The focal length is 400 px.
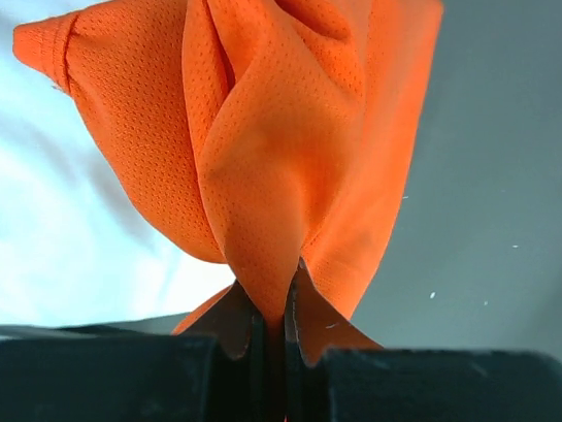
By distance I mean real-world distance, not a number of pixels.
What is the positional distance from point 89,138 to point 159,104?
0.352 ft

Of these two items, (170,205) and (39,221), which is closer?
(170,205)

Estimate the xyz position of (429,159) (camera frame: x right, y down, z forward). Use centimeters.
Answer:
(12.3, -4.3, 33.5)

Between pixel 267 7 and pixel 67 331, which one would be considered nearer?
pixel 267 7

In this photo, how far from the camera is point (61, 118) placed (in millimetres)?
197

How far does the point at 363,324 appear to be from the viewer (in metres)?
0.424

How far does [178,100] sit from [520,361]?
11.1 cm

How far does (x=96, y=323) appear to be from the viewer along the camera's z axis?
10.80 inches

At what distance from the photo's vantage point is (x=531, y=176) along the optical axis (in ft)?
1.150

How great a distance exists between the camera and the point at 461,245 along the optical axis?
382mm

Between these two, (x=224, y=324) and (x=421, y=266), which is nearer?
(x=224, y=324)

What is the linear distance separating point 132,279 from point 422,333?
32.0 cm

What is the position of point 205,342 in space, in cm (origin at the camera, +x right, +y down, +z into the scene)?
(-0.7, 1.2, 3.5)

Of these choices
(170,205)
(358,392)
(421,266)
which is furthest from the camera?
(421,266)

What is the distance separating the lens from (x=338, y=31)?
0.404 ft

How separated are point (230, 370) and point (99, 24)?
0.380 ft

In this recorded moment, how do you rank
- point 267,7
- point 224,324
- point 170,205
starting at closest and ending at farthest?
1. point 224,324
2. point 267,7
3. point 170,205

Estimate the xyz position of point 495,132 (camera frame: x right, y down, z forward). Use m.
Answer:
(0.174, -0.063, 0.327)

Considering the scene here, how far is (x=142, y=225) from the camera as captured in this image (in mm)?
239

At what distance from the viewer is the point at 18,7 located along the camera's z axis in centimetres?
19.2

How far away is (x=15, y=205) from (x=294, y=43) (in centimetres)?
18.5

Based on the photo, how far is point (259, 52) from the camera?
104 mm

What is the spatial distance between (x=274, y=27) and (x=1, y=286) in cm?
23.3
